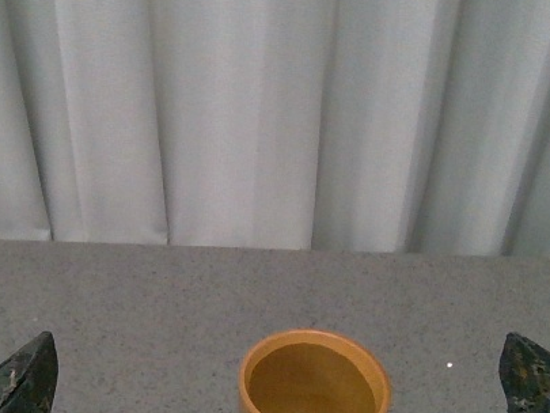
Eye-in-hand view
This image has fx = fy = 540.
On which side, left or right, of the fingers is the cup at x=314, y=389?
Going by the photo, right.
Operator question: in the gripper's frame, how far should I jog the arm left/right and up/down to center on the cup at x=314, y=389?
Move 5.0 cm to the right and 19.5 cm down.
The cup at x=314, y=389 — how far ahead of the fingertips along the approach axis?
Roughly 17.2 cm ahead of the tips.
